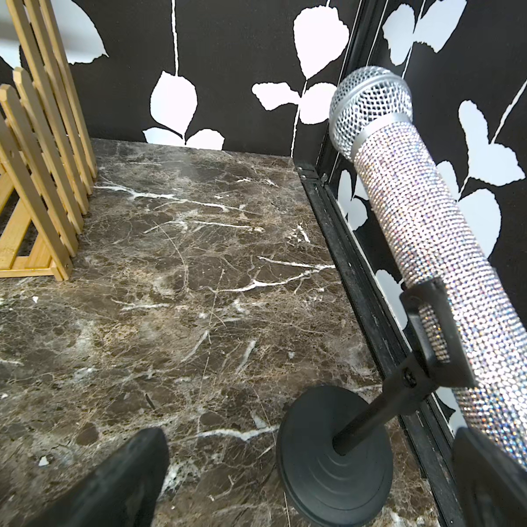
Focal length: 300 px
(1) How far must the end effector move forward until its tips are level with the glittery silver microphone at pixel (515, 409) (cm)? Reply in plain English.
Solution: The gripper's remaining advance to be level with the glittery silver microphone at pixel (515, 409) is 2.1 cm.
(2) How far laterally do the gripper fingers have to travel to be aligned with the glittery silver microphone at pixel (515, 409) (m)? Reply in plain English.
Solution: The left-right offset of the glittery silver microphone at pixel (515, 409) with respect to the end effector is 0.084 m to the right.
